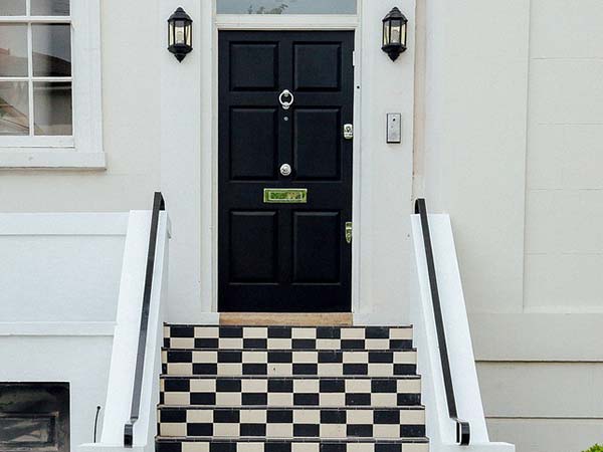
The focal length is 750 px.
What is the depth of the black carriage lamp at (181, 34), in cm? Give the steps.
Opposite edges: (180, 6), (180, 62)
True span ≈ 37.5 cm
Apparent span = 62 - 6 = 56 px
Depth = focal length * true span / apparent span = 750 * 37.5 / 56 = 502.2 cm
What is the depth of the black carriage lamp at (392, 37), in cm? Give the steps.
Opposite edges: (395, 6), (393, 61)
True span ≈ 36.8 cm
Apparent span = sqrt((395 - 393)^2 + (61 - 6)^2) = 55 px
Depth = focal length * true span / apparent span = 750 * 36.8 / 55 = 501.8 cm
